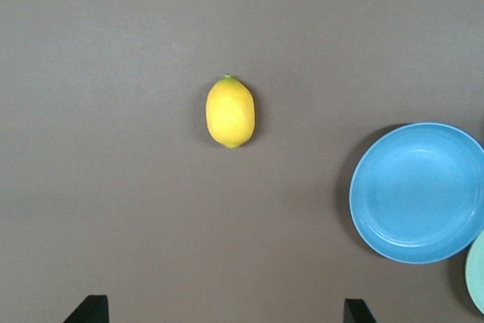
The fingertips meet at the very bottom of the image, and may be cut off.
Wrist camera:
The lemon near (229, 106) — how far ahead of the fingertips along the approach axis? around 33.5 cm
